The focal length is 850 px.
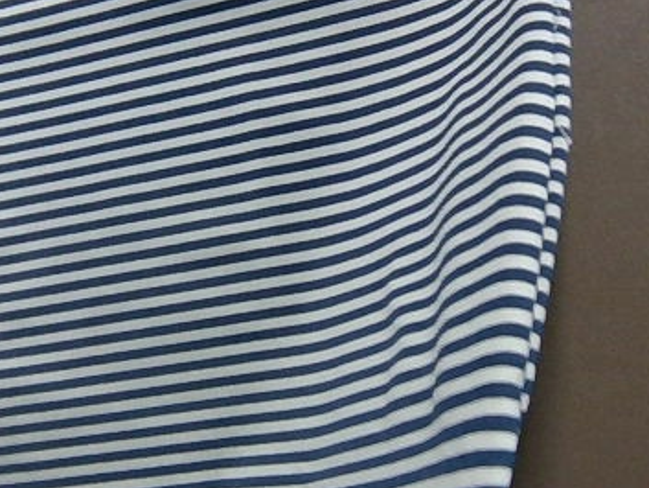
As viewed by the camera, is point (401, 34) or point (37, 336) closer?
point (401, 34)

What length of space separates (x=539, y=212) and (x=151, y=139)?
0.442 feet

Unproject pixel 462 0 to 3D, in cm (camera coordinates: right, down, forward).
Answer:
(4.2, -7.5, 25.4)

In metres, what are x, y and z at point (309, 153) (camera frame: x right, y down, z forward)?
(-0.005, -0.028, 0.268)

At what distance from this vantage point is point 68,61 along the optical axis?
0.957ft

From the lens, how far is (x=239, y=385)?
26.8 cm

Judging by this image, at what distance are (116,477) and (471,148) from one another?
0.488 feet

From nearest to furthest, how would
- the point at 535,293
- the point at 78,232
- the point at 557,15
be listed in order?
the point at 535,293 < the point at 557,15 < the point at 78,232

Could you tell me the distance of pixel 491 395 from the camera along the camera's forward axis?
0.658 feet

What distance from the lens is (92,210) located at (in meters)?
0.286

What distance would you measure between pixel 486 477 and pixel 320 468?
67mm

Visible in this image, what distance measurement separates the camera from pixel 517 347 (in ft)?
0.654

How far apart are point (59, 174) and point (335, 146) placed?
94mm

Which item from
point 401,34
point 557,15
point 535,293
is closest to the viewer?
point 535,293

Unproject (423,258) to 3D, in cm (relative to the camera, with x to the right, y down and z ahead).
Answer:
(2.8, 0.4, 24.2)

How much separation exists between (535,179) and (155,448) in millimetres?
144

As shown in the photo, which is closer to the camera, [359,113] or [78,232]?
[359,113]

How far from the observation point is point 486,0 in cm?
24.7

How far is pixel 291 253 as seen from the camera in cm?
26.7

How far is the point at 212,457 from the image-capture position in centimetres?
26.7

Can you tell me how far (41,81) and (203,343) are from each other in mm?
106

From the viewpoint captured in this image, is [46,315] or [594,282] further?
[46,315]

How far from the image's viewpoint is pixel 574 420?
0.808ft
